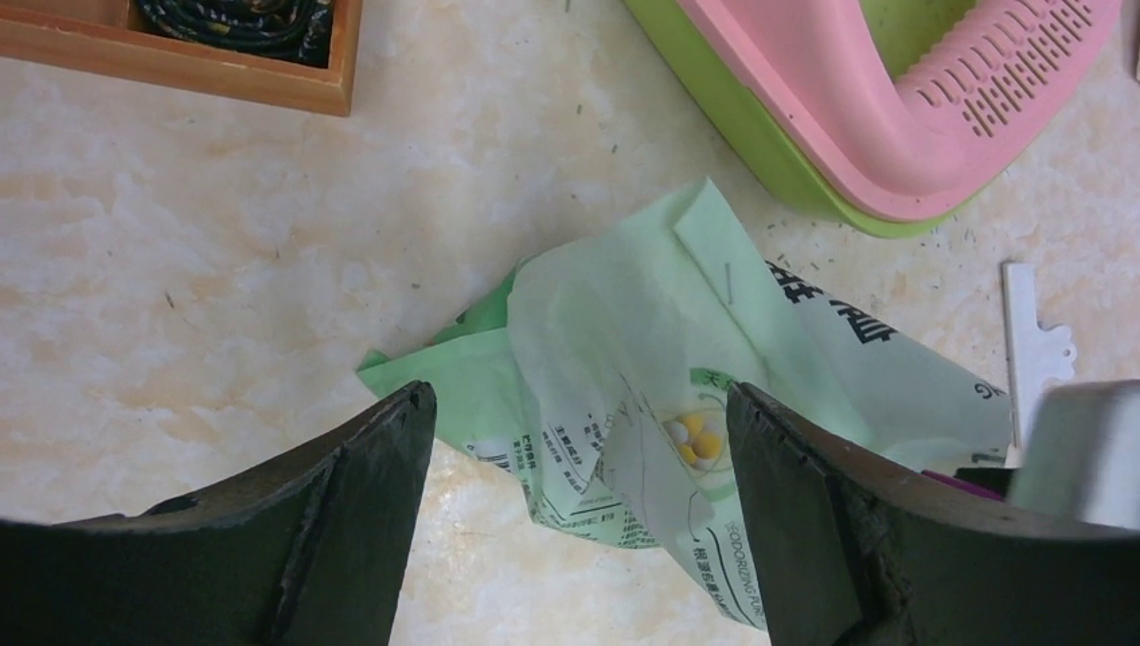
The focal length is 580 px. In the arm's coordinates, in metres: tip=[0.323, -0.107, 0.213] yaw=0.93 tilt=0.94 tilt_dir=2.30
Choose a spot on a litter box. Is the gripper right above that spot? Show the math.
Litter box: pixel (877, 101)
Going straight down, the gripper lands at: (491, 370)
Offset right in the image: about 0.169 m
Offset up in the image: about 0.131 m
Image right, in the arm's axes = (cos(yaw), sin(yaw)) = (cos(0.93), sin(0.93)) = (0.598, 0.802)
Image up, in the arm's axes = (-sin(yaw), cos(yaw)) = (-0.802, 0.598)
Move = offset right * image right + offset up * image up = 0.169 * (0.598, 0.802) + 0.131 * (-0.802, 0.598) = (-0.004, 0.214) m
Goal = tip + move = (0.323, -0.107) + (-0.004, 0.214) = (0.319, 0.107) m
Distance to move = sqrt((-0.004)^2 + 0.214^2) = 0.214 m
Lined up (within 0.02 m)? 0.214 >= 0.02, so no
